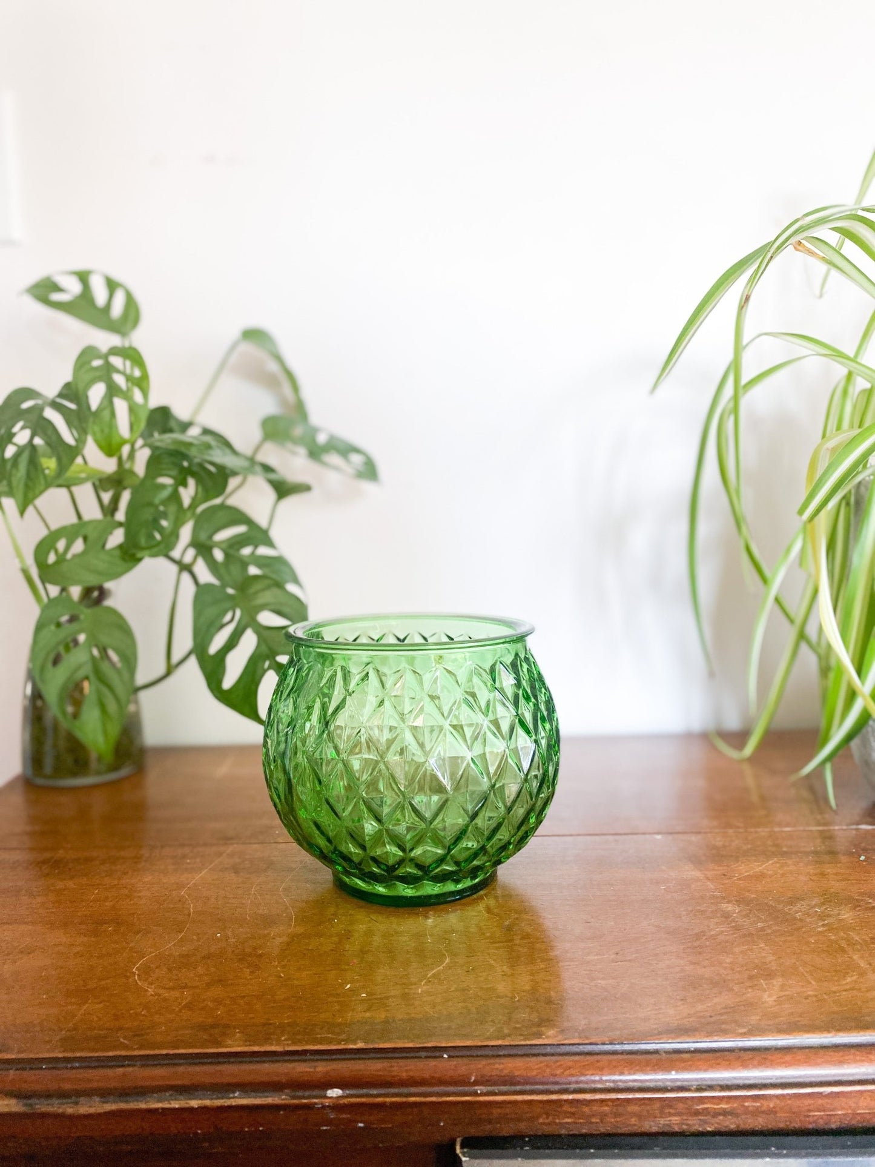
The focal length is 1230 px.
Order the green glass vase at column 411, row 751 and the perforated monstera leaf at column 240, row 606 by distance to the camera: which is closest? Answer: the green glass vase
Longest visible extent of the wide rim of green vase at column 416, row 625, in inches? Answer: about 5.2 in
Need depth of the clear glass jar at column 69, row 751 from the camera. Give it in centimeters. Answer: about 76.9 cm
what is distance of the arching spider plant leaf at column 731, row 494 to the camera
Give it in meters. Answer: about 0.720 m
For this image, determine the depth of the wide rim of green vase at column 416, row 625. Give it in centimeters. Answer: about 67.2 cm
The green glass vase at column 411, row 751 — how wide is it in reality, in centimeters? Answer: about 13.7 cm
